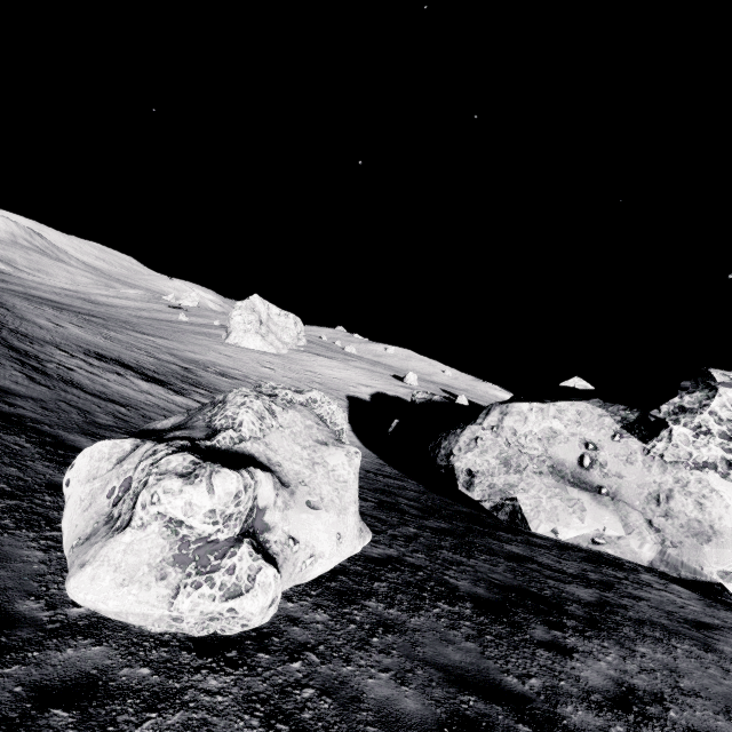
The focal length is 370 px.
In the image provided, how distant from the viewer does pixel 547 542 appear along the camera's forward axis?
44.0ft

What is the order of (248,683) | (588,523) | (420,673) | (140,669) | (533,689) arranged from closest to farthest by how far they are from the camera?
(140,669), (248,683), (420,673), (533,689), (588,523)

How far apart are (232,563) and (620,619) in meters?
9.31

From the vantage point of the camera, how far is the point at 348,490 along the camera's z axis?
253 inches

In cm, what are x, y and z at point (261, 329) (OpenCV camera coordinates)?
(-1478, -509, 5169)

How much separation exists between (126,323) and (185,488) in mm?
45014

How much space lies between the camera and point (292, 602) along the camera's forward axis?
16.8 feet

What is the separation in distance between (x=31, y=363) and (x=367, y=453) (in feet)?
54.5

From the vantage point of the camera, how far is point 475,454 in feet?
49.5

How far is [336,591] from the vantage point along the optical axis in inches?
227

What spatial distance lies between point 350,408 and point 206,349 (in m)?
17.1

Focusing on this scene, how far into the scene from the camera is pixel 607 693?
17.9 ft

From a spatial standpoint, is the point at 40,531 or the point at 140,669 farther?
the point at 40,531

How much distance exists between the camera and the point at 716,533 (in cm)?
1019

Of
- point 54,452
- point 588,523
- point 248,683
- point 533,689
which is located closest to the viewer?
point 248,683

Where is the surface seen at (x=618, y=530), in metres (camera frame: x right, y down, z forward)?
(7.85, 5.11, 11.40)

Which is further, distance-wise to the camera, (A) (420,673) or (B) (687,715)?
(B) (687,715)

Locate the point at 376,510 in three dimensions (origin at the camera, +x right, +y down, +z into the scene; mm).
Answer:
(331, 4401, 11133)

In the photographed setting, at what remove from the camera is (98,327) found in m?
30.5

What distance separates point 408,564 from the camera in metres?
7.82

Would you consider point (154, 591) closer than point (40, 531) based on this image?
Yes

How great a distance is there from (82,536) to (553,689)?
254 inches

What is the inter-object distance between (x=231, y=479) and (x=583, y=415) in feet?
45.4
